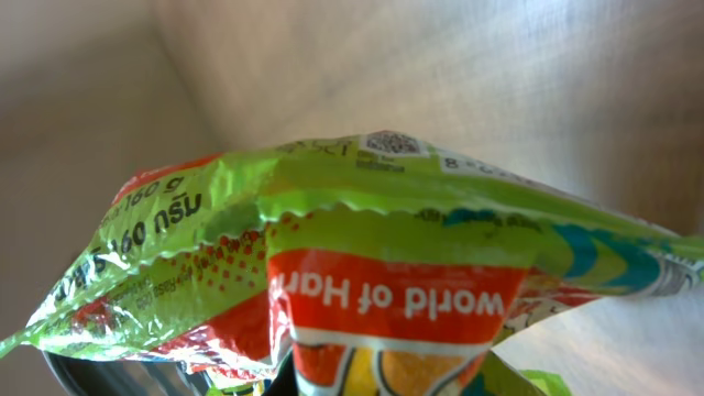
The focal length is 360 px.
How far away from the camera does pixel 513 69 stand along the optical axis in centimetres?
11.1

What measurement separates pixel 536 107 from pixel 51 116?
707 mm

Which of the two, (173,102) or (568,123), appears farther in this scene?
(173,102)

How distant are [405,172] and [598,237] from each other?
0.112 ft

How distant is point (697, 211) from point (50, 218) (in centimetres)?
74.7

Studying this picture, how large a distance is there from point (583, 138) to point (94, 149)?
701 mm

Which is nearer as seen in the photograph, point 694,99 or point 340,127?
point 694,99

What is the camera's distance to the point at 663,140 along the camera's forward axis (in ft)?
0.288

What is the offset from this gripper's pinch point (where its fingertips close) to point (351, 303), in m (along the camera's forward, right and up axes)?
(-0.039, 0.001, 0.018)

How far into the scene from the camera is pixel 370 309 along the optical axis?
2.17 inches

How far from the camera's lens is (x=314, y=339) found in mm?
55

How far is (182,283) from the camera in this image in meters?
0.076

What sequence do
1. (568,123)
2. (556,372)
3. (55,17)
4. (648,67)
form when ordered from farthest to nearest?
(55,17)
(556,372)
(568,123)
(648,67)

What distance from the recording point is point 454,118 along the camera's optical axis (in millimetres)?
142

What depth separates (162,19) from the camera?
50.7 cm

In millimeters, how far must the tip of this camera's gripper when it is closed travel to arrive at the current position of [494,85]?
91

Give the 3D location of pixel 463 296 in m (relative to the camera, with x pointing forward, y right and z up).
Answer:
(0.056, 0.018, -0.016)

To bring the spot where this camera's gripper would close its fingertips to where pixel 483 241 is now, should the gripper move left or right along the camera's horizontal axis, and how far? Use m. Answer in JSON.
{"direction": "right", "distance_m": 0.022}

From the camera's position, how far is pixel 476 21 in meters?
0.112

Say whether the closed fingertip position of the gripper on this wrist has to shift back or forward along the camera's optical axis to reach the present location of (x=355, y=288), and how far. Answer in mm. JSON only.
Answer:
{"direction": "back", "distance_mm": 39}

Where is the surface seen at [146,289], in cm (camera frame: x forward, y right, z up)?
(7.7, -4.4, -2.0)

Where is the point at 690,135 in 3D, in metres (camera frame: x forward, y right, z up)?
(0.083, 0.080, 0.014)

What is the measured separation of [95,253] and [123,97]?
0.654m

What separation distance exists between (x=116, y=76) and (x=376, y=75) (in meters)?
0.614

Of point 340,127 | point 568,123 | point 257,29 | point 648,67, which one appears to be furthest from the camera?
point 257,29

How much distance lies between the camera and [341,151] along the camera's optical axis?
0.067 metres
